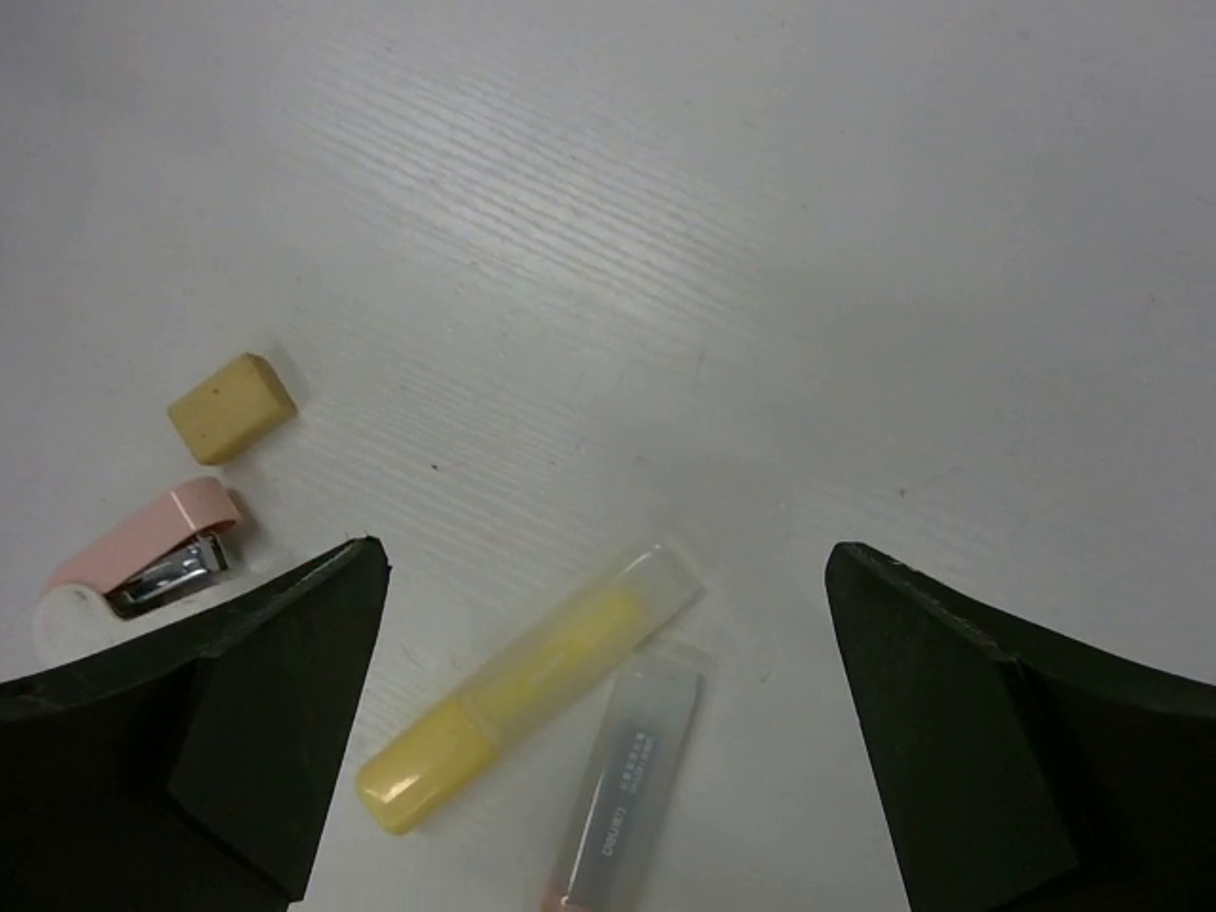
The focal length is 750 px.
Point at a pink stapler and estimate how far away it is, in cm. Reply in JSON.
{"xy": [143, 557], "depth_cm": 21.9}
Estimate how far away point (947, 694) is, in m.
0.097
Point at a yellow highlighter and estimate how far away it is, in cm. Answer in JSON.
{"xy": [523, 688], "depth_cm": 21.6}
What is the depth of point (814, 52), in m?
0.226
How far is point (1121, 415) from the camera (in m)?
0.212
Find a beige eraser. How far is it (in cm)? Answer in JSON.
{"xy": [230, 405], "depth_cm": 22.9}
